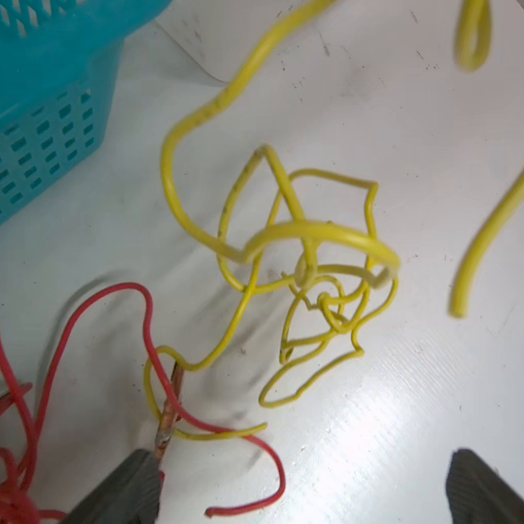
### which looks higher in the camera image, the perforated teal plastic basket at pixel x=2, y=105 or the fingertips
The perforated teal plastic basket at pixel x=2, y=105.

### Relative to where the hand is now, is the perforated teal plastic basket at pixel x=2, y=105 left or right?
Left.

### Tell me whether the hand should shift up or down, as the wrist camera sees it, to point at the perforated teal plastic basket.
Up.

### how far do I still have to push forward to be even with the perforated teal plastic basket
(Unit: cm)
About 3.7 centimetres.

